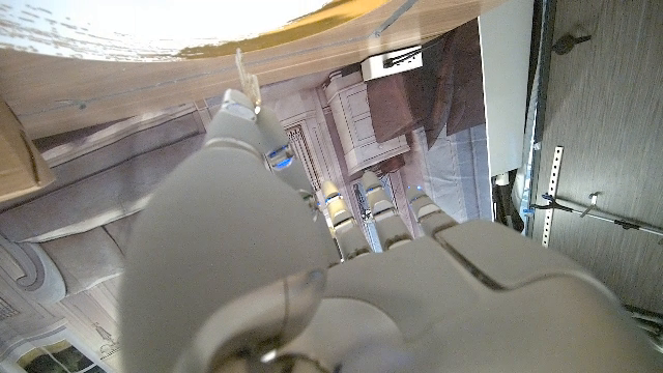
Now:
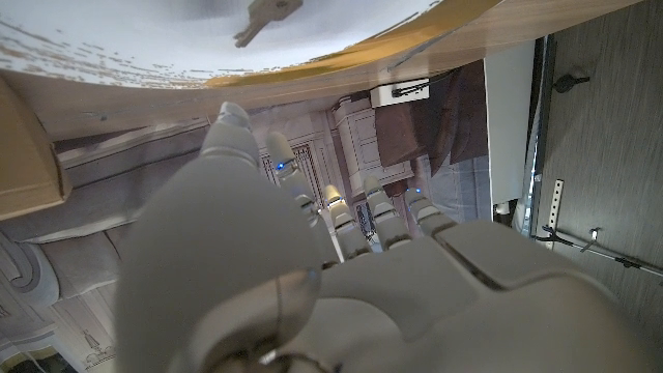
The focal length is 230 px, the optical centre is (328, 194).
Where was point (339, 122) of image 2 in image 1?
[330, 99]
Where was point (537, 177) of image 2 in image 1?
[536, 145]
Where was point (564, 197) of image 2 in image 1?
[563, 163]
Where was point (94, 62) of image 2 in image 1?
[45, 29]
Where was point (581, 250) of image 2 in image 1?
[581, 215]
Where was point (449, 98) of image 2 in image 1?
[443, 66]
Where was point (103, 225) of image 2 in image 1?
[100, 220]
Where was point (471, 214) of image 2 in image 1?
[470, 186]
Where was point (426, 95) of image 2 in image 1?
[419, 64]
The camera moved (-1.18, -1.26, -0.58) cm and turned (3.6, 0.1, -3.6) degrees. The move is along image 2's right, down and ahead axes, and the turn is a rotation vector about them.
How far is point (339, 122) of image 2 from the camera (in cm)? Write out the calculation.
In image 1: (330, 99)
Lens distortion: small, but non-square pixels can throw off triangulation
Depth by eye ≈ 67.4 cm
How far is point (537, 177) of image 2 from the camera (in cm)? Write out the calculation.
In image 1: (536, 145)
Lens distortion: small
Corrected for the turn = (536, 145) rotated by (-3.6, -0.1, 3.6) degrees = (535, 173)
Shift in y = 173 - 177 = -4 px, too small to triangulate
Depth by eye ≈ 165.2 cm
